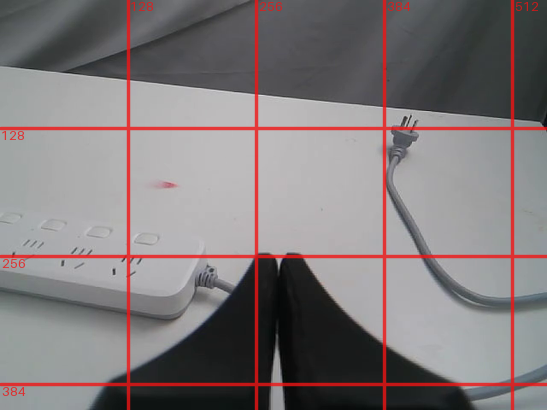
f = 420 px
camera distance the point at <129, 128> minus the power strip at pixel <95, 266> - 10.3 inches
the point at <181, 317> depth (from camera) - 12.5 inches
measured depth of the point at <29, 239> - 13.2 inches
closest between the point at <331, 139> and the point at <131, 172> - the point at <131, 172>
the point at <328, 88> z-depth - 47.9 inches
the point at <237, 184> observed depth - 18.5 inches
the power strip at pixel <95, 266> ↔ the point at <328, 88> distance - 39.7 inches
